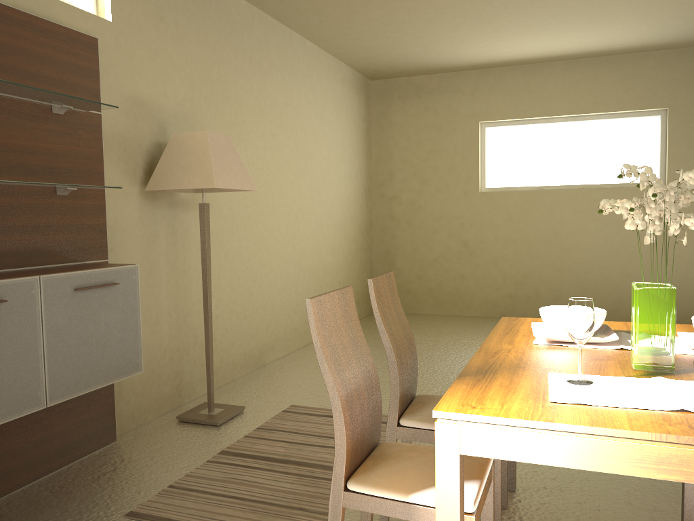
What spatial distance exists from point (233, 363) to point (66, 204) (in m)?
2.00

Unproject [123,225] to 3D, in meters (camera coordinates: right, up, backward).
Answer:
(-1.32, 0.21, -3.53)

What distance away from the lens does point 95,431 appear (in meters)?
3.29

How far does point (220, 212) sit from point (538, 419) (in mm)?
3487

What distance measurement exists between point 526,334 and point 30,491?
93.7 inches

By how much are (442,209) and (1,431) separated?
5.66 m

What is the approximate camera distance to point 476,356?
1.99 m

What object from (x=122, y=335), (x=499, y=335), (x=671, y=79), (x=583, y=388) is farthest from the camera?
(x=671, y=79)

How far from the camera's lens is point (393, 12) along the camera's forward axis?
16.9ft

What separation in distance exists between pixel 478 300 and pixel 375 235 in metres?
1.55

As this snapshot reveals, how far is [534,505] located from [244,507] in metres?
1.26

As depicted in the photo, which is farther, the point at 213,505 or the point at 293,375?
the point at 293,375

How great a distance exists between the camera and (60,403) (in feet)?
10.1

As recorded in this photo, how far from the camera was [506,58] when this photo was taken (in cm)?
670

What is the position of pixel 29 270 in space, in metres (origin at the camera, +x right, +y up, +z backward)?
(-1.48, -0.05, -2.81)

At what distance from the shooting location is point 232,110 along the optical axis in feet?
15.2

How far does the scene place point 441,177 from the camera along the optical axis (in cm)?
746

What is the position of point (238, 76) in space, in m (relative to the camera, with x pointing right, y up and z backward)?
(-0.85, 1.44, -4.70)

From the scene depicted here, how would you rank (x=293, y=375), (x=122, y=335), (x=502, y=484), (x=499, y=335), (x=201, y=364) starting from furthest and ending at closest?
(x=293, y=375), (x=201, y=364), (x=122, y=335), (x=502, y=484), (x=499, y=335)

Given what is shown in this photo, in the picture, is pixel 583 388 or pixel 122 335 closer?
pixel 583 388

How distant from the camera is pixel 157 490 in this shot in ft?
9.24

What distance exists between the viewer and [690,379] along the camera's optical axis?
5.49 ft

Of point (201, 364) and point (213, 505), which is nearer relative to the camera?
point (213, 505)
